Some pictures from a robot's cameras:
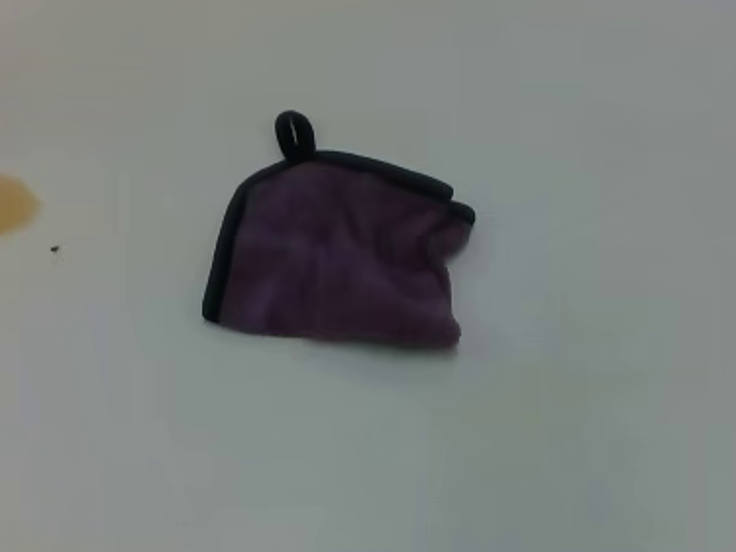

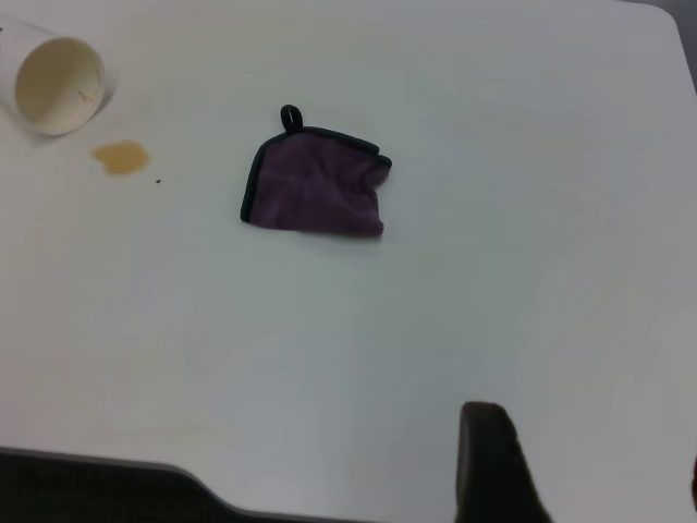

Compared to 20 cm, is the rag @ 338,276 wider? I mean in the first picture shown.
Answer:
no
